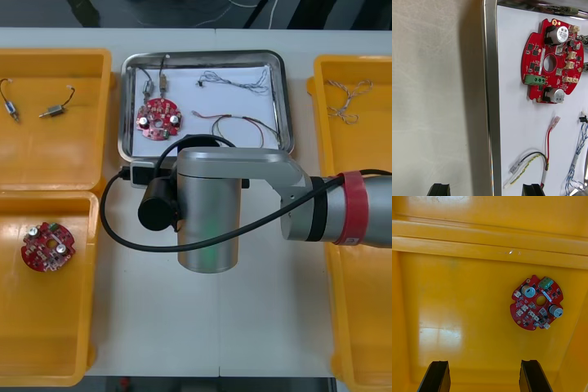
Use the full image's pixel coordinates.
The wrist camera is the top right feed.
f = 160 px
The board at (552, 65) is at a depth of 20.3 centimetres.
The point at (398, 2) appears at a camera distance of 10.9 centimetres.
In the depth comparison of the point at (459, 186) and the point at (531, 166), the closer one is the point at (459, 186).
Looking through the camera, the point at (418, 162) is about 13.3 centimetres away.
The z-distance from the camera to the point at (570, 60) is 21.2 centimetres.
Looking through the camera, the point at (553, 3) is about 17.6 centimetres away.
